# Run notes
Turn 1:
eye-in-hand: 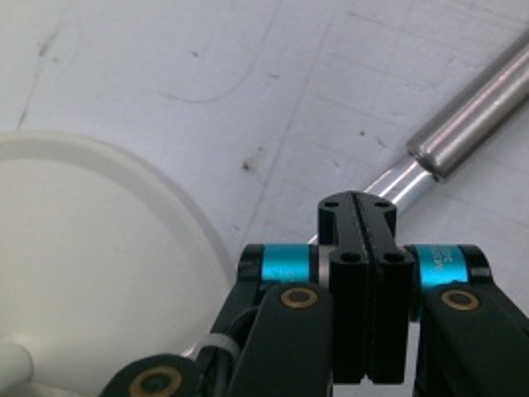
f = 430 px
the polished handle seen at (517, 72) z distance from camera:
0.16 metres
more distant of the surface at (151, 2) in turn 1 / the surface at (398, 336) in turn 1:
The surface at (151, 2) in turn 1
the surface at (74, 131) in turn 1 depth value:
0.22 metres
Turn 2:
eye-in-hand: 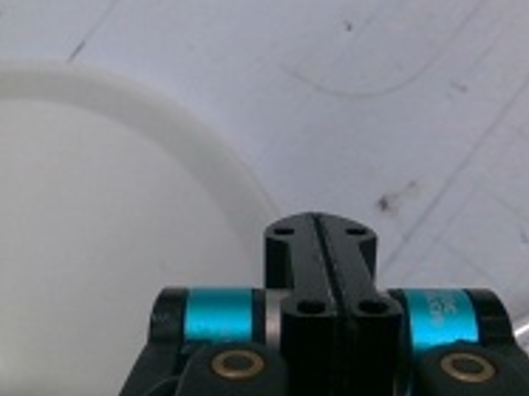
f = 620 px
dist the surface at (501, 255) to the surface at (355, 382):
0.11 metres
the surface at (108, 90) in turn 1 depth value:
0.21 metres
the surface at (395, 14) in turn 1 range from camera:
0.18 metres
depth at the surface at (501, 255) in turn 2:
0.17 metres
